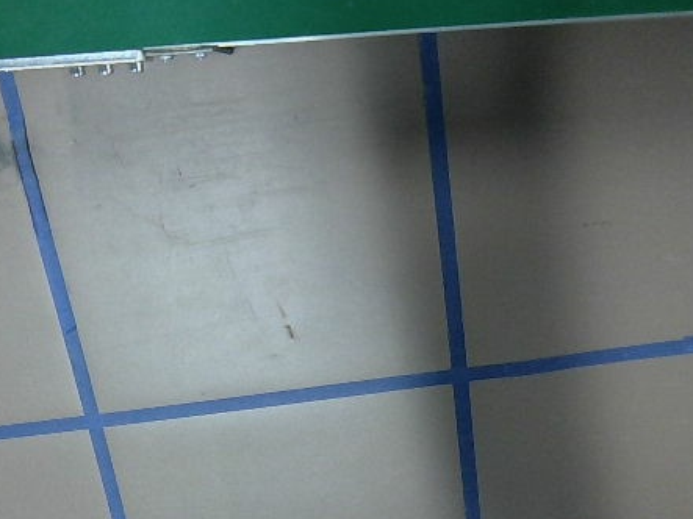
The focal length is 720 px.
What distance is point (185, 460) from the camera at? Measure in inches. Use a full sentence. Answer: Point (185, 460) lies at roughly 18.6 in from the camera.
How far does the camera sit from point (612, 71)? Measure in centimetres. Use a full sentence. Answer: In camera coordinates, point (612, 71) has a depth of 41.7 cm.
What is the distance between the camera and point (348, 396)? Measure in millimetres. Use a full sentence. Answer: Point (348, 396) appears at a camera distance of 465 mm.
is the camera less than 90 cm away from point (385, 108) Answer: Yes
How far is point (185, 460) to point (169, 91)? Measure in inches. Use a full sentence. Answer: The direct distance between point (185, 460) and point (169, 91) works out to 9.4 in.
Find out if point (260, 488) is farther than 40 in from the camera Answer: No
